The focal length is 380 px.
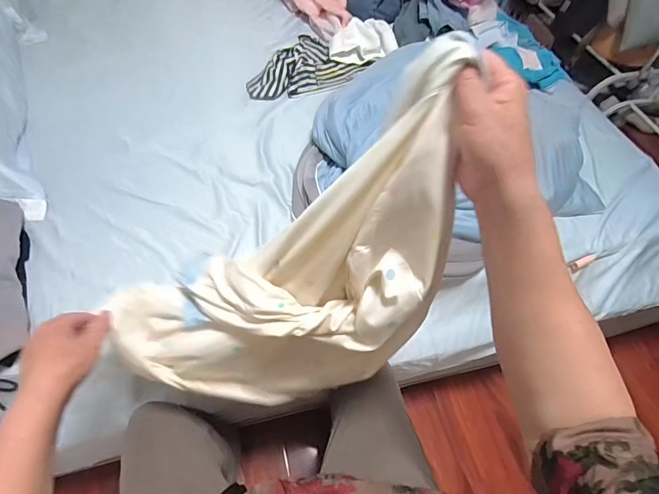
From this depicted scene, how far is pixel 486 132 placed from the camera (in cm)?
27.6

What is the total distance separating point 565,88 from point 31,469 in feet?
4.51

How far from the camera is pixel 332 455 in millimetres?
550

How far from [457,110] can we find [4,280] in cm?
76.1

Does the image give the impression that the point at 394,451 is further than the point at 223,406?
No

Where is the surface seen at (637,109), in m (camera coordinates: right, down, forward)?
(1.346, -0.599, 1.642)

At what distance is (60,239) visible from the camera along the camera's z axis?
726 millimetres

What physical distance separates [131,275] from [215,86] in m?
0.59

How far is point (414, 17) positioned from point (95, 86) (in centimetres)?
91.5

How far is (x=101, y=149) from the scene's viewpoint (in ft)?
2.83

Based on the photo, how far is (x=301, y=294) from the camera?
0.47 meters

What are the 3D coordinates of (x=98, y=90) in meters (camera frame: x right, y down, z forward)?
(-0.605, -0.408, 0.983)

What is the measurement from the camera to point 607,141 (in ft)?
3.24

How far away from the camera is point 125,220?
0.77 meters

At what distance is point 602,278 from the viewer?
2.847ft

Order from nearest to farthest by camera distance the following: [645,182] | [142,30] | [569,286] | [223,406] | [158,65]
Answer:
[569,286] → [223,406] → [645,182] → [158,65] → [142,30]

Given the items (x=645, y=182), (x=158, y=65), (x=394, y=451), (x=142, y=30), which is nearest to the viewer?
(x=394, y=451)

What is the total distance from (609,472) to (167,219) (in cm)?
77.2

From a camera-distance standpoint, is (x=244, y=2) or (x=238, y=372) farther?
(x=244, y=2)

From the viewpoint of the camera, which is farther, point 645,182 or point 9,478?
point 645,182

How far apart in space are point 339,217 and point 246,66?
0.89 m

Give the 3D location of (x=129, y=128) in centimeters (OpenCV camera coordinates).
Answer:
(-48.5, -28.7, 90.9)

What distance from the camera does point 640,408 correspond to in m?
1.04
